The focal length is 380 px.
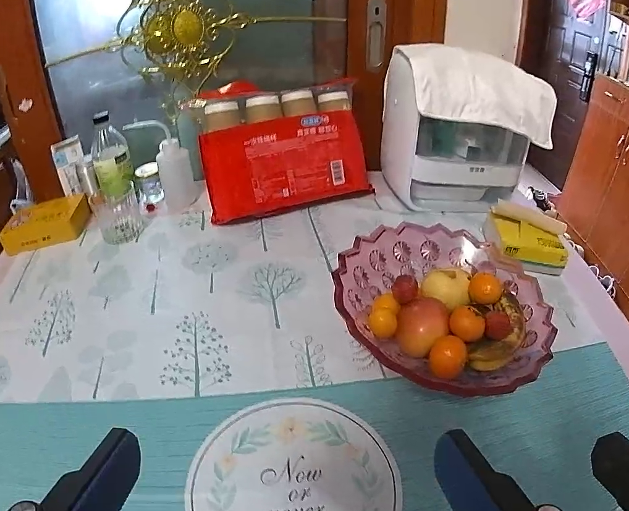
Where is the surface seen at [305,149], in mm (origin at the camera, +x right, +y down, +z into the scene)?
(-13, -178, 621)

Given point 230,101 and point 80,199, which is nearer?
point 230,101

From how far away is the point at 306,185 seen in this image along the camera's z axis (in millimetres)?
639

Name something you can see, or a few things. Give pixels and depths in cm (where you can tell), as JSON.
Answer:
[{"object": "red package", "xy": [285, 166], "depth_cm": 61.4}, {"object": "cloth", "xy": [472, 87], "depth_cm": 53.2}, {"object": "pink glass fruit bowl", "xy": [359, 268]}]

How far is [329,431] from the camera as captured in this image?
0.350m

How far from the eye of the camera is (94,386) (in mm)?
374

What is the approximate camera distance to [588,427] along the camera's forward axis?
0.344m

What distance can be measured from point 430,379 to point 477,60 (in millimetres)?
526

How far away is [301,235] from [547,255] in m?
0.410

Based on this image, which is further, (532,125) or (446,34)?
(446,34)

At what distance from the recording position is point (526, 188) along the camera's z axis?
8.271ft

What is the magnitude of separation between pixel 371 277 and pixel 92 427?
1.249 feet

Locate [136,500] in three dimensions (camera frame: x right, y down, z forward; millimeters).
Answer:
(-169, 227, 276)

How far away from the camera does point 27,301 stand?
1.591ft

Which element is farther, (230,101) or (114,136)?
(114,136)

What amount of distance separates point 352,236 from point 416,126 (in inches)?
8.25

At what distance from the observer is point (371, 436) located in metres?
0.347

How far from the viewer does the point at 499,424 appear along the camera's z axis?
14.01 inches
